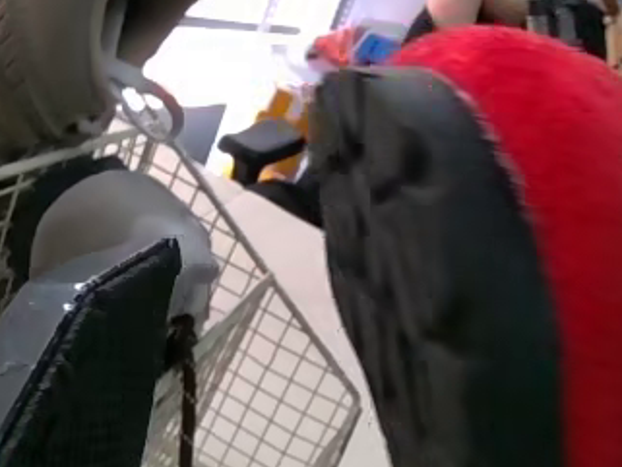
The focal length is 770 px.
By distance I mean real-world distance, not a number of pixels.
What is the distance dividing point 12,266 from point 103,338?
197 millimetres

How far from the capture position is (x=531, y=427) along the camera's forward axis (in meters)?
0.080

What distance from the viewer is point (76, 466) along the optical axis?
0.073 meters

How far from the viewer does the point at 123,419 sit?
8.4cm

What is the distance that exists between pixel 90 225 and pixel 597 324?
0.638 feet

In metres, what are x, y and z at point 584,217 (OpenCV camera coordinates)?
(0.030, -0.002, 0.081)

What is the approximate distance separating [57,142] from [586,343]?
222mm

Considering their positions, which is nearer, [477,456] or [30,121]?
[477,456]

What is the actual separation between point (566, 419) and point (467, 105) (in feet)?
0.121

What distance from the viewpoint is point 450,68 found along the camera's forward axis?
95 mm

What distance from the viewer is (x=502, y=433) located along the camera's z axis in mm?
80

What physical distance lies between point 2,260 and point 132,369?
0.195m

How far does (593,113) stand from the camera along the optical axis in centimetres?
8.5

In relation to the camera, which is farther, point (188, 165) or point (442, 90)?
point (188, 165)

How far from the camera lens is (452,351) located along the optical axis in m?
0.082

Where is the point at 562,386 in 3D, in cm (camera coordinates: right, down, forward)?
(2.7, 1.6, 8.0)

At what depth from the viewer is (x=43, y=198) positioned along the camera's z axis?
25.4 cm

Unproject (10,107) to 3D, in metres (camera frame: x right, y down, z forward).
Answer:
(-0.095, -0.041, 0.249)

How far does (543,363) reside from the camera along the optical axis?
0.079 m
